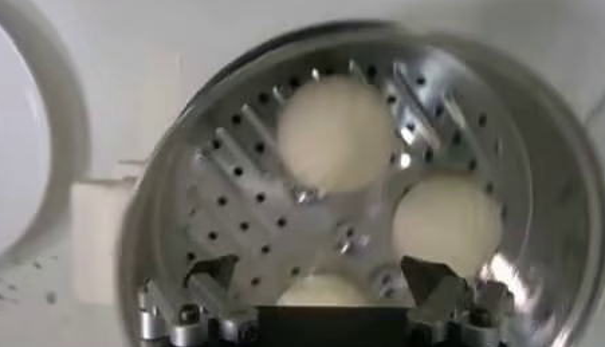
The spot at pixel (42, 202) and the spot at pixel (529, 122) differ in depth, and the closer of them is the spot at pixel (529, 122).
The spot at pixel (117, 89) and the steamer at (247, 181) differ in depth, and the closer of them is the steamer at (247, 181).
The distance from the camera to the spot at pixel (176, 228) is 31.8 centimeters.
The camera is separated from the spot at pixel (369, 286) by 34.8 centimeters.
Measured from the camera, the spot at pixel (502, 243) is 34.6 centimeters away.
